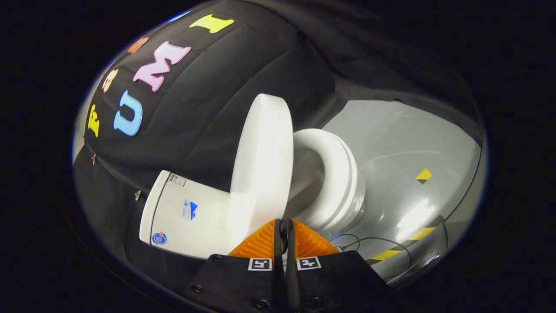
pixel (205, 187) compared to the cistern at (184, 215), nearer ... The cistern at (184, 215)
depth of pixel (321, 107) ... 87 centimetres
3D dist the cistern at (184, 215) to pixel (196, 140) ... 57 centimetres
